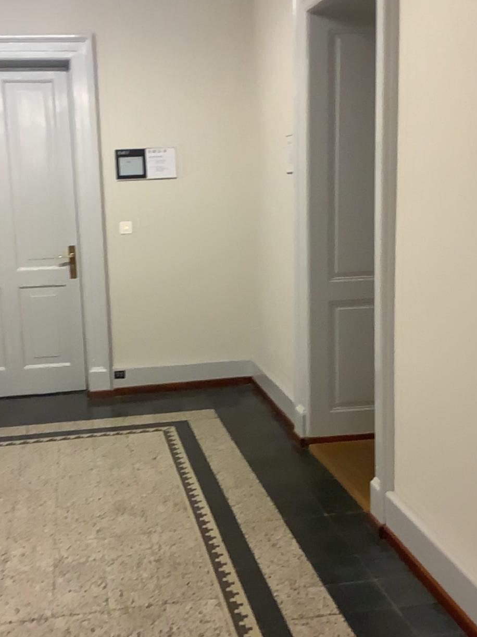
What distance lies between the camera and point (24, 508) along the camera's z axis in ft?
12.5

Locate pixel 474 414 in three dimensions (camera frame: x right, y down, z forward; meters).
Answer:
(0.77, 0.32, 2.78)

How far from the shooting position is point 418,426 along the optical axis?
325 centimetres

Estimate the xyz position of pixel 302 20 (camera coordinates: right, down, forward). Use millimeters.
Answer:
(327, -1538, 4258)

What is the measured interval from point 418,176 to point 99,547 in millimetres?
1956

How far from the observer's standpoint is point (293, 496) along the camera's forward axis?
3.91 meters

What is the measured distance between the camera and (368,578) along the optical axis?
3130 mm

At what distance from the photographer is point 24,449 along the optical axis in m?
4.66

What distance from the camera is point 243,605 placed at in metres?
2.95

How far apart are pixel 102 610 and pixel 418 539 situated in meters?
1.24

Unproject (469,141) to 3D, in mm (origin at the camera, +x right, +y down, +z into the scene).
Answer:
(746, -572, 2696)

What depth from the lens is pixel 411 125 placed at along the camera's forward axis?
10.1ft

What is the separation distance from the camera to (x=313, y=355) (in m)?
4.62

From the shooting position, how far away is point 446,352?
2972mm

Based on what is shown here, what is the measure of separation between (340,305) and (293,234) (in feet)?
1.54

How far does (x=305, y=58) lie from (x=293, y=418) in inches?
77.5
